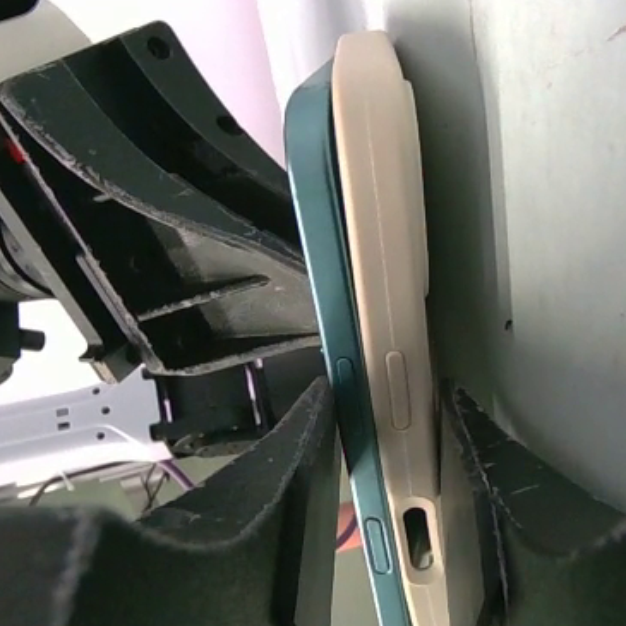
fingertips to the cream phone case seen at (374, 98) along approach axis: 1.6 cm
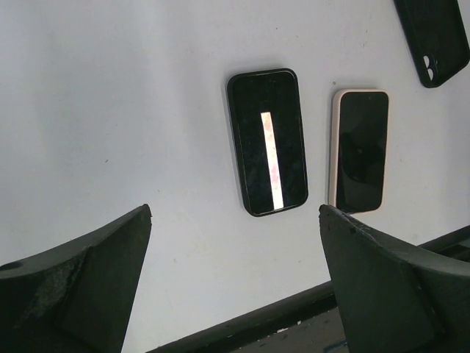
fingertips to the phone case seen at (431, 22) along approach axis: 28.1 cm
